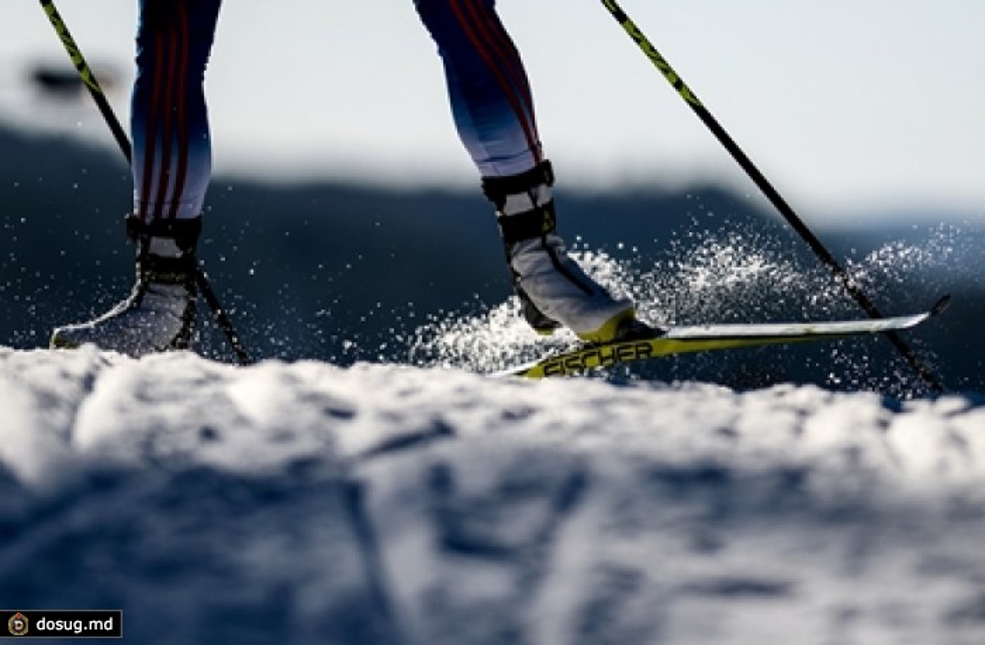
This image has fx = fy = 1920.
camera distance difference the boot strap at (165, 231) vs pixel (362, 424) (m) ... 1.07
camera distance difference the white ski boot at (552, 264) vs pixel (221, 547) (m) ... 1.28
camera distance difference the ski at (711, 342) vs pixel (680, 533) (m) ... 1.46
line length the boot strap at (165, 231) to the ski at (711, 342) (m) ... 0.88
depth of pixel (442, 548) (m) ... 1.58
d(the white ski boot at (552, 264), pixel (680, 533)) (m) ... 1.29
